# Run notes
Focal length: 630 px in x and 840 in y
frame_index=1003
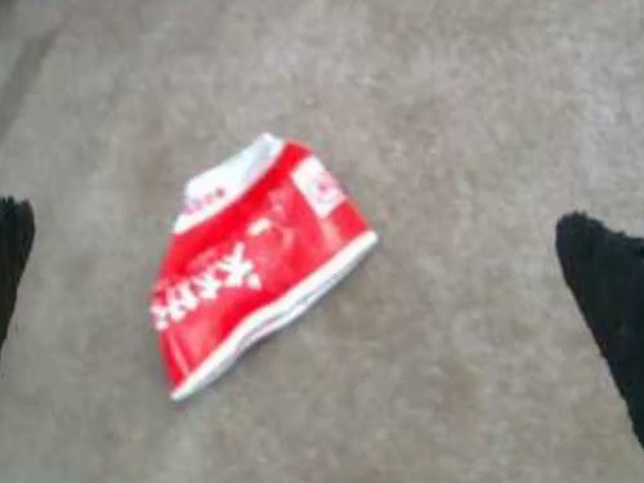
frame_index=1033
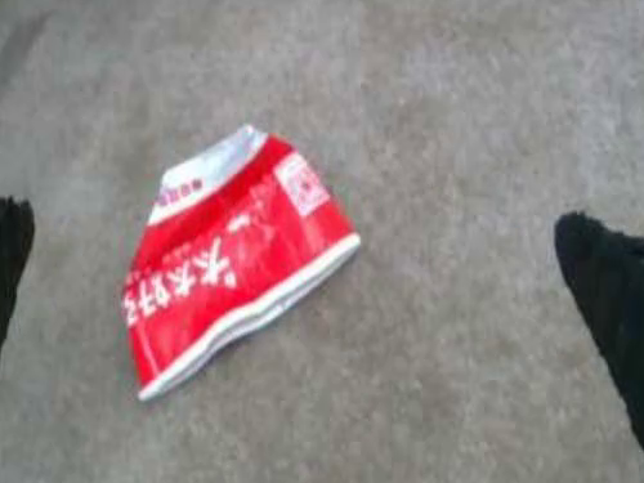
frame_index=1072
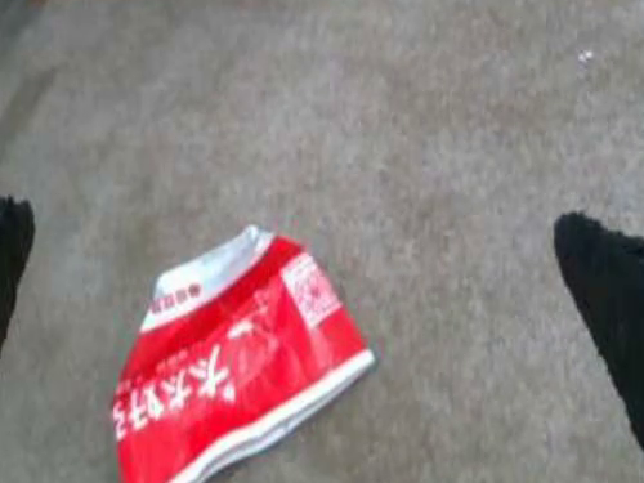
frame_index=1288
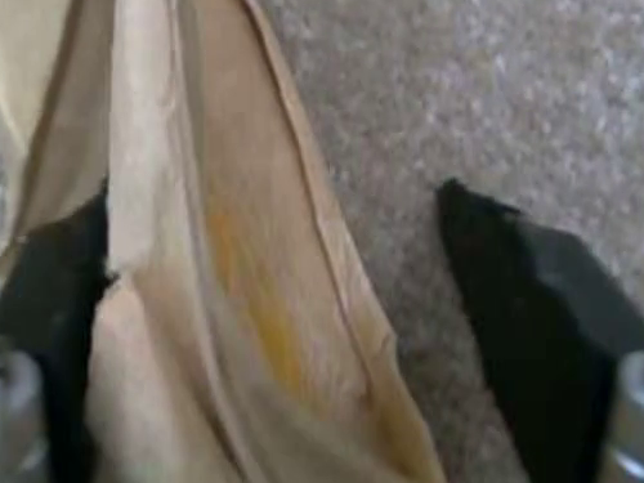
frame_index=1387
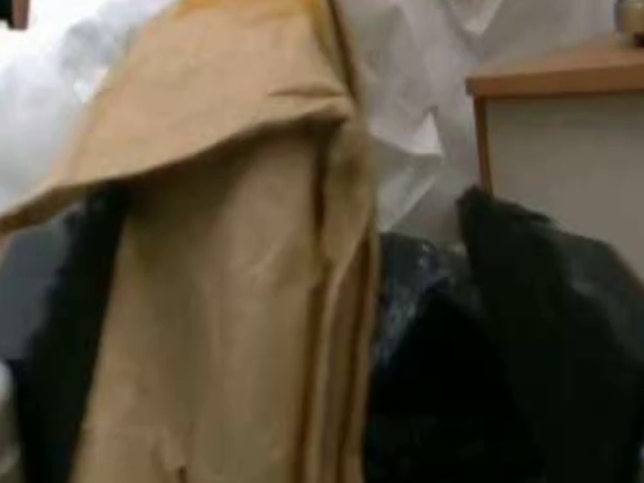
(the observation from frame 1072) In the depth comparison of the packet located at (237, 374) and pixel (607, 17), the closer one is the packet located at (237, 374).
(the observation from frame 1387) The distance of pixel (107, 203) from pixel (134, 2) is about 35 cm.
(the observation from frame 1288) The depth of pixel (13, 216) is 13 cm.
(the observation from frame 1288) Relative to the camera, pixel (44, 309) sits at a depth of 9 cm.
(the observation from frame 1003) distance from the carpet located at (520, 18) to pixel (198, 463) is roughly 37 cm
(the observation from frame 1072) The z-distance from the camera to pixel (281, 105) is 55 cm.
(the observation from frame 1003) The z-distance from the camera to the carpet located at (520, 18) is 54 cm.
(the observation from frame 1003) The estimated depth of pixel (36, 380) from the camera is 46 cm.
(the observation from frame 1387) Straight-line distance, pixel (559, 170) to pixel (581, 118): 4 cm.
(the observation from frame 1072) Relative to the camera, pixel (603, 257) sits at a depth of 11 cm.
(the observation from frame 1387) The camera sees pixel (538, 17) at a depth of 71 cm.
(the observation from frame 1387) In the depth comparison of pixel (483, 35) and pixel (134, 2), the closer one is pixel (134, 2).
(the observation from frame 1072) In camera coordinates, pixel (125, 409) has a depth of 37 cm.
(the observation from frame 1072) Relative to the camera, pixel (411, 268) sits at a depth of 43 cm.
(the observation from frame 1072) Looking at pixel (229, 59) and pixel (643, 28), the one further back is pixel (229, 59).
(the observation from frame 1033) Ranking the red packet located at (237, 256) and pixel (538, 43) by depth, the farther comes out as pixel (538, 43).
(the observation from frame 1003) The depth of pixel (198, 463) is 40 cm.
